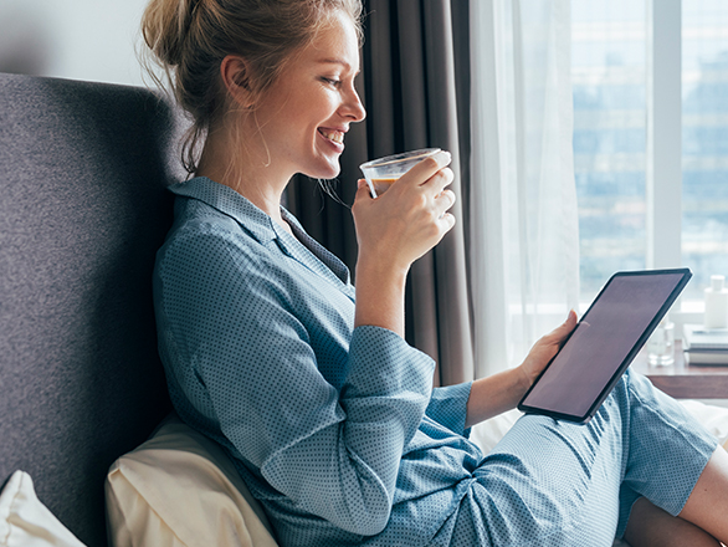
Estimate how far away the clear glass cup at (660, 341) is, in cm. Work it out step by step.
Edges: (667, 315), (667, 366)
Actual span ≈ 14.3 cm
Apparent span = 366 - 315 = 51 px
Focal length ≈ 680 px
Depth = focal length * actual span / apparent span = 680 * 14.3 / 51 = 190.7 cm
